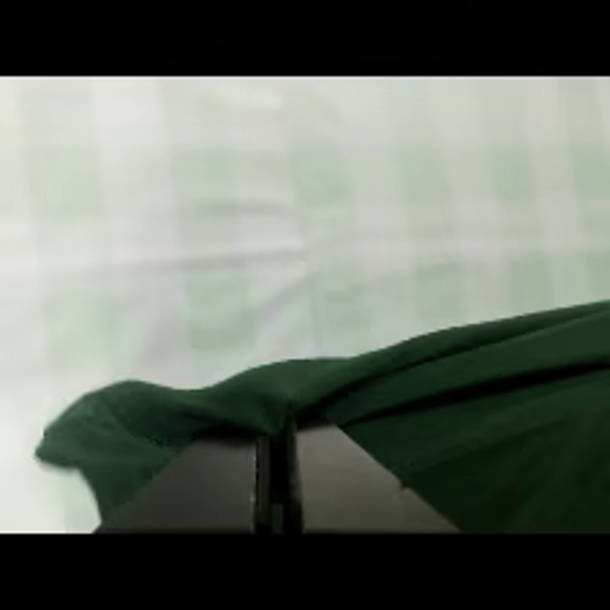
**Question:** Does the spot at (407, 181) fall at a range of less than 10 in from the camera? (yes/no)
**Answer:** no

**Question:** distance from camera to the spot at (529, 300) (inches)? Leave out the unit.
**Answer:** 17.5

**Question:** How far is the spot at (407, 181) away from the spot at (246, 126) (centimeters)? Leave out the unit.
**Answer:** 11.0

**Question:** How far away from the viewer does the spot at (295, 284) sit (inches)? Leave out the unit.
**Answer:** 15.2

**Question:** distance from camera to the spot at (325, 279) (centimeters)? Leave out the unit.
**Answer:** 39.4

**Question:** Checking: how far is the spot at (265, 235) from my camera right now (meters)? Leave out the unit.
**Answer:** 0.383

